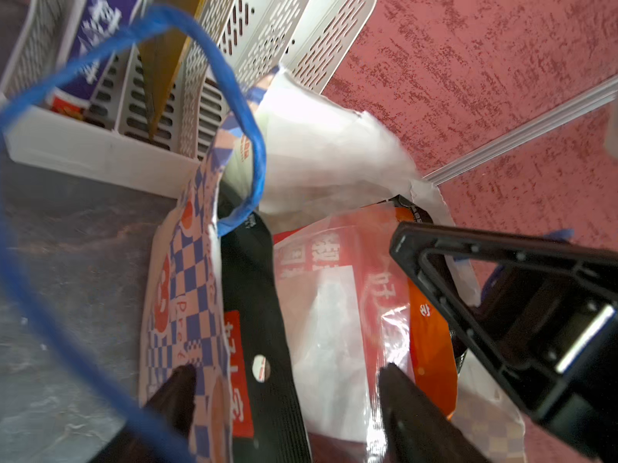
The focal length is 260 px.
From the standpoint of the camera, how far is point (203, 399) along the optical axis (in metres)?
0.11

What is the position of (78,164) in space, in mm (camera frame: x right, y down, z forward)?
(-254, -69, 264)

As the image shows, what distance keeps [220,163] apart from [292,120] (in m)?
0.08

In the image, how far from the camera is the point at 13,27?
0.918ft

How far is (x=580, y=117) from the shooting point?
68.9 centimetres

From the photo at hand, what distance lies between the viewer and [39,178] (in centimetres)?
25.4

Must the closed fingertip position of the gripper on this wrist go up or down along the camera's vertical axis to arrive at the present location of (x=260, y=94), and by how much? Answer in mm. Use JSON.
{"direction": "up", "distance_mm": 112}

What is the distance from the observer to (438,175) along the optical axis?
897 mm

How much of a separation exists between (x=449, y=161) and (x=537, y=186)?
8.79 inches

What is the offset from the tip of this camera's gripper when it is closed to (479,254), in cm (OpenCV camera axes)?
(8.2, -4.1, 2.5)

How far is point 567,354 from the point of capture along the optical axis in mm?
103

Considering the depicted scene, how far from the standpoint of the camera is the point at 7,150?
0.798 feet

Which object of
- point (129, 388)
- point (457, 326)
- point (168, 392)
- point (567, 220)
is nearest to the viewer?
point (168, 392)

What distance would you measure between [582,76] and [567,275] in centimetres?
79.3

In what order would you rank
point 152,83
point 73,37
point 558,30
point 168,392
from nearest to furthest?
point 168,392
point 73,37
point 152,83
point 558,30

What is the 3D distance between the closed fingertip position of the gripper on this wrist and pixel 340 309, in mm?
82

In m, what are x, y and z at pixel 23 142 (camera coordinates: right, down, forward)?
(-0.274, -0.080, 0.225)

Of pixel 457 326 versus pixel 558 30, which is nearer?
pixel 457 326

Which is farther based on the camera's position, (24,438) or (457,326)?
(24,438)

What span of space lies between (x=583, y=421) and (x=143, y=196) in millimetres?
397

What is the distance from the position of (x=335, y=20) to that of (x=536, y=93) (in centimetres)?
55.2

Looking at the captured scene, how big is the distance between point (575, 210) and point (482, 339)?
78.8cm

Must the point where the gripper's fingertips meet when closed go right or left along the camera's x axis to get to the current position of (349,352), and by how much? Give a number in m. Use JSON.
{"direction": "right", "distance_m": 0.033}

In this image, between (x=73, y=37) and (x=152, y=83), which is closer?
(x=73, y=37)

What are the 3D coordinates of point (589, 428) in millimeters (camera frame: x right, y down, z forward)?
(100, 66, 103)

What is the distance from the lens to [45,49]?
263 millimetres

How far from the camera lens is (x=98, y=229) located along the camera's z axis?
0.28 m
